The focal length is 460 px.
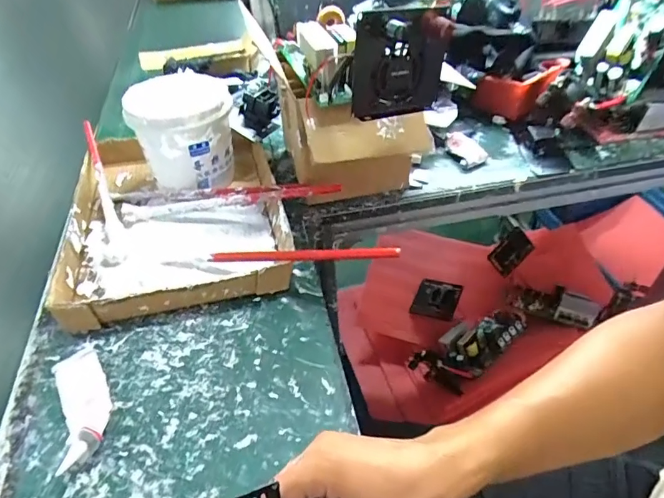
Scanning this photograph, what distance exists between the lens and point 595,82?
0.622 meters

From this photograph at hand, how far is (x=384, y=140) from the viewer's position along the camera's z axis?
19.55 inches

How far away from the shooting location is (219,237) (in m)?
0.549

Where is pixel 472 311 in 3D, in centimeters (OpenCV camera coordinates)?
(32.5, 14.6, 106.5)

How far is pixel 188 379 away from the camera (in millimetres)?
409

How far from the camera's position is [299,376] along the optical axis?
40.7cm

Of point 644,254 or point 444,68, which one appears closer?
point 444,68

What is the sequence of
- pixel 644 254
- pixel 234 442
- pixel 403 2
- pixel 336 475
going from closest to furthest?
pixel 336 475, pixel 234 442, pixel 403 2, pixel 644 254

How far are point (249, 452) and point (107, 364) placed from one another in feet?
0.535

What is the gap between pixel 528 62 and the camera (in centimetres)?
68.0

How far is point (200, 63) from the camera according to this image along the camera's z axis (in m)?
0.816

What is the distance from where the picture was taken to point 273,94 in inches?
27.45

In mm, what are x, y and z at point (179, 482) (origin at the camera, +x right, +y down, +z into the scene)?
(-115, 176, 345)

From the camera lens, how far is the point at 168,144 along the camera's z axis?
54.4 centimetres

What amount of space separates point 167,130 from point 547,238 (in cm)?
92.4

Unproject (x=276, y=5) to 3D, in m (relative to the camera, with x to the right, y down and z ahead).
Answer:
(-0.131, -0.568, 1.073)

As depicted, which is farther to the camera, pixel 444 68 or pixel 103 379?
pixel 444 68

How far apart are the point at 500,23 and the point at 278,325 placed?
1.945ft

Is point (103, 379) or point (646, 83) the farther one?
point (646, 83)

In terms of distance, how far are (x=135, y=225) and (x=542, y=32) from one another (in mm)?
643

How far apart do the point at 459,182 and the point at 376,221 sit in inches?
4.82

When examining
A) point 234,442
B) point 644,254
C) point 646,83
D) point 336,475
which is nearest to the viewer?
point 336,475

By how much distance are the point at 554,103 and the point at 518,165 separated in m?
0.121
